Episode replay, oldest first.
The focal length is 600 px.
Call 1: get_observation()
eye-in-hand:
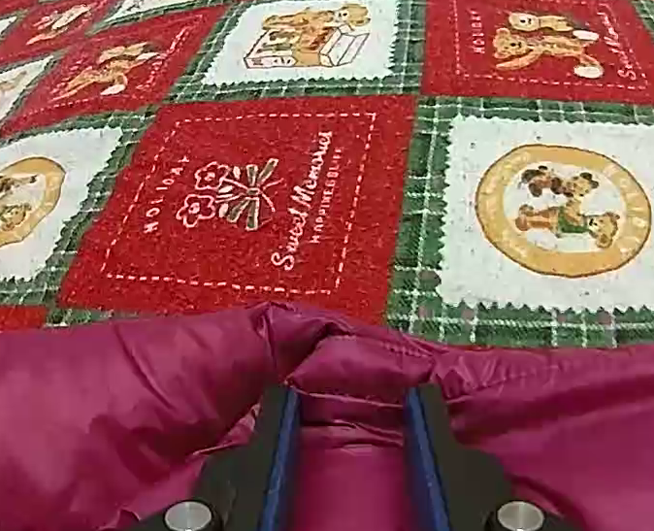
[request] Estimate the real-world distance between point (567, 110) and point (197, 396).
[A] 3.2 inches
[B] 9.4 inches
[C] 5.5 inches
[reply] C
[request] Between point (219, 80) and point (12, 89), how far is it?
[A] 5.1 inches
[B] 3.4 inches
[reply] A
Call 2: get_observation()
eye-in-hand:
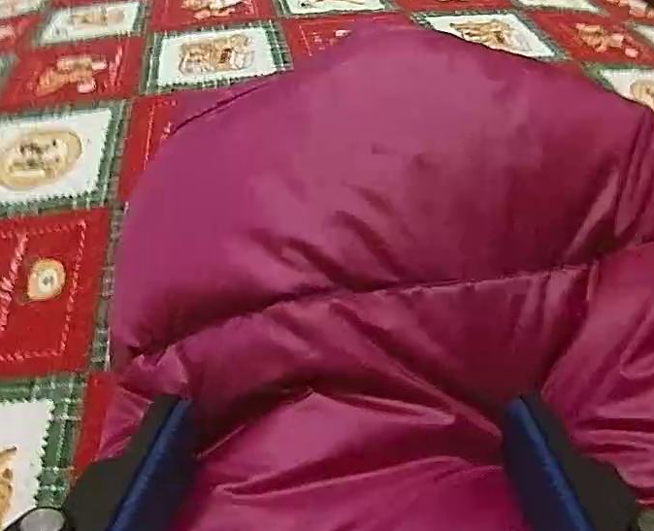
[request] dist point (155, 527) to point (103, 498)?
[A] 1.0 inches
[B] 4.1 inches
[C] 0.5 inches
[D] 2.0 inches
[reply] C
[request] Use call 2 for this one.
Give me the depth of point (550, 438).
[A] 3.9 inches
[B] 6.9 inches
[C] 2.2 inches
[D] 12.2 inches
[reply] A
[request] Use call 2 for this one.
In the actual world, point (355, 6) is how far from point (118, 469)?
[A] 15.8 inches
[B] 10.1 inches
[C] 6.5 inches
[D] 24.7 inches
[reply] A
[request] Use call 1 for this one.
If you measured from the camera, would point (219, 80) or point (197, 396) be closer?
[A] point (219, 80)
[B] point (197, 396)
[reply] B
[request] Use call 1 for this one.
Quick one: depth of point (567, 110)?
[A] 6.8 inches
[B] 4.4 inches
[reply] A
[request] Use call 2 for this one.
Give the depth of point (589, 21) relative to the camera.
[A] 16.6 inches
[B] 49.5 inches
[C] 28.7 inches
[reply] A
